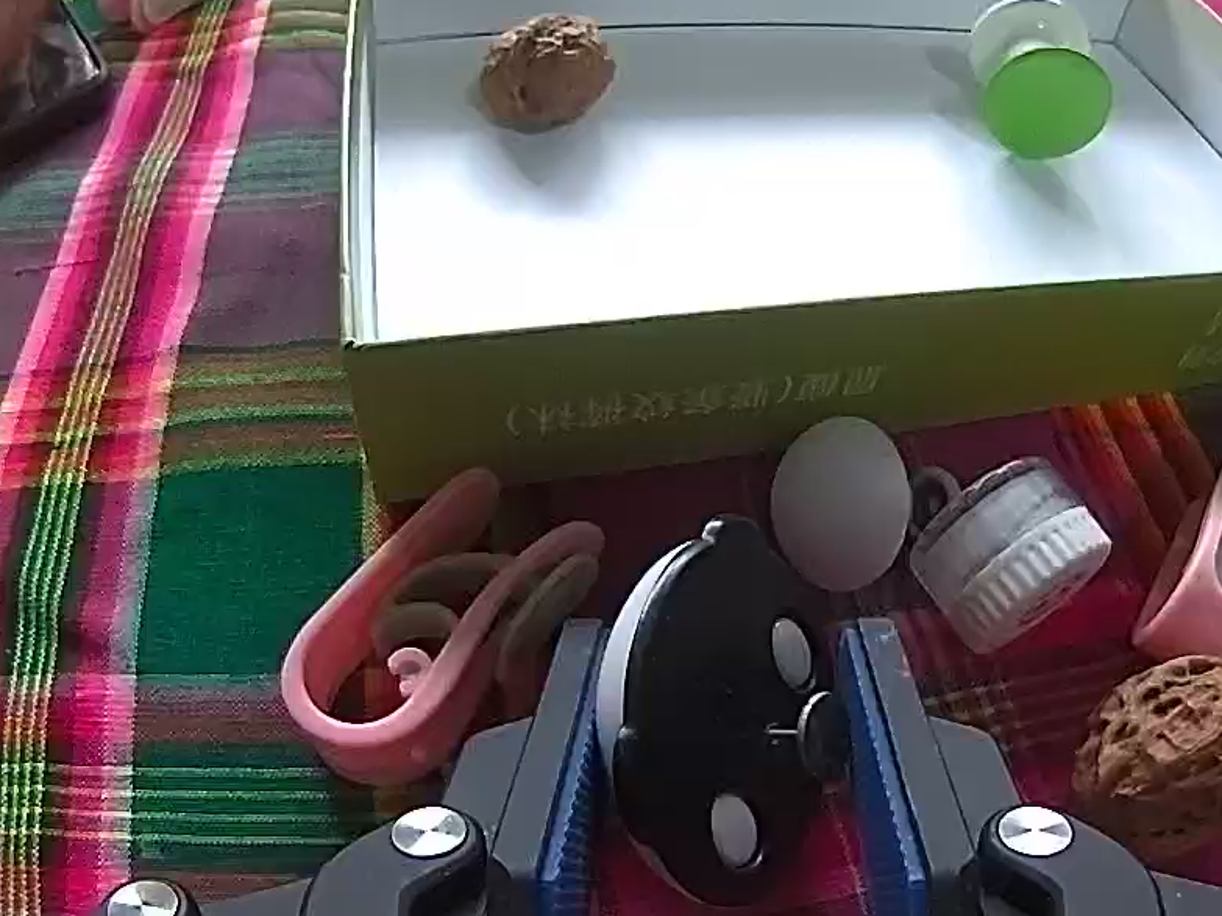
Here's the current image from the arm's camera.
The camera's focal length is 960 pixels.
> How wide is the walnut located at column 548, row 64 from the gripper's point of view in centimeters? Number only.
2.9
